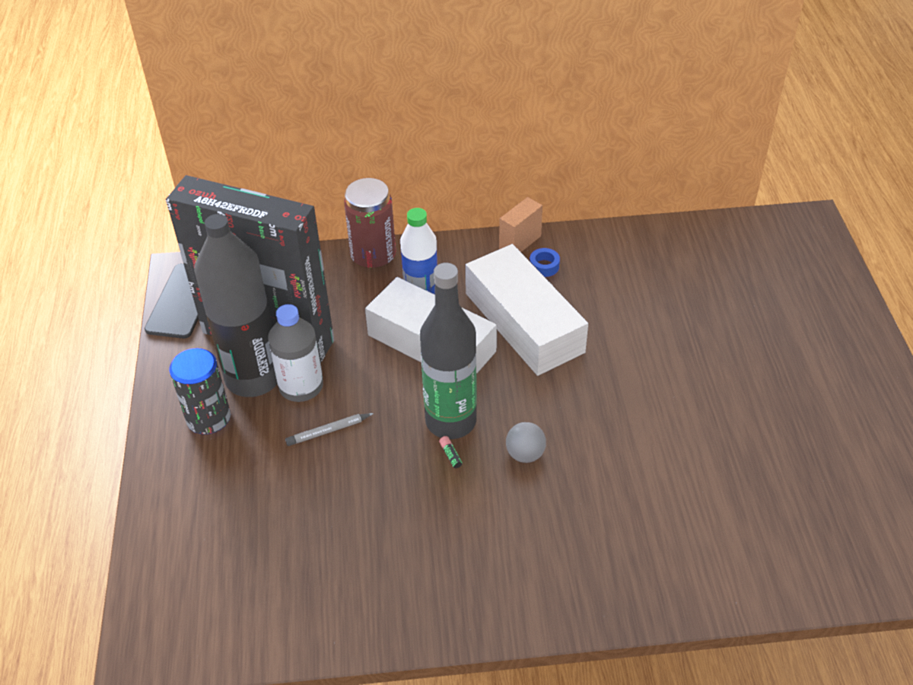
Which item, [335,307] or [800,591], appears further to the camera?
[335,307]

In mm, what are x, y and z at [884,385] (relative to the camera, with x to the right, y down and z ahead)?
(641, 64, 1631)

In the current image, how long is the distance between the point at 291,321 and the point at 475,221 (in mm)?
863

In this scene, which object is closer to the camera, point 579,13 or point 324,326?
point 324,326

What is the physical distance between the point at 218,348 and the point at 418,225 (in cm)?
34.9

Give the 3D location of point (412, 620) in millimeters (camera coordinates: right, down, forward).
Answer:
(-56, 354, 1385)

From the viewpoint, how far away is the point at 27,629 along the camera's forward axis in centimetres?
215.4

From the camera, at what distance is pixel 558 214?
2327 millimetres

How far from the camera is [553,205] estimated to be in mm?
2308

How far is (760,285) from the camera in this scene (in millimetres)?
1779

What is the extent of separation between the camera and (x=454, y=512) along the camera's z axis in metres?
1.49

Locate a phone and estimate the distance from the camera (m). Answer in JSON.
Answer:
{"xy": [174, 308], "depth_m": 1.756}

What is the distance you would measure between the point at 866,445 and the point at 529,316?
1.704 feet

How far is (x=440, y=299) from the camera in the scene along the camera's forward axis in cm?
140.1

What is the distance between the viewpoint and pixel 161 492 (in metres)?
1.52

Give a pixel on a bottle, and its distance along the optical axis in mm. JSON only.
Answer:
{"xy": [236, 309], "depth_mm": 1501}

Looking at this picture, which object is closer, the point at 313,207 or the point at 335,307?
the point at 313,207

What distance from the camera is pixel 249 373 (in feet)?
5.25

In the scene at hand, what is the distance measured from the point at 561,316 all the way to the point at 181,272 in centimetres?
64.3
